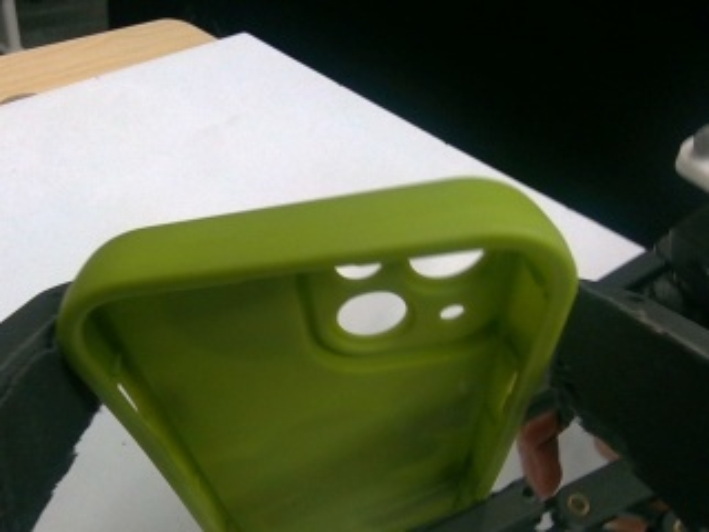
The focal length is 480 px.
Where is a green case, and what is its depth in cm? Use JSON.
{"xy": [317, 417], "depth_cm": 9.4}
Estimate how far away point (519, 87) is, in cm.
78.2
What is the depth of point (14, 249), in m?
0.258
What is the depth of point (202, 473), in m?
0.100
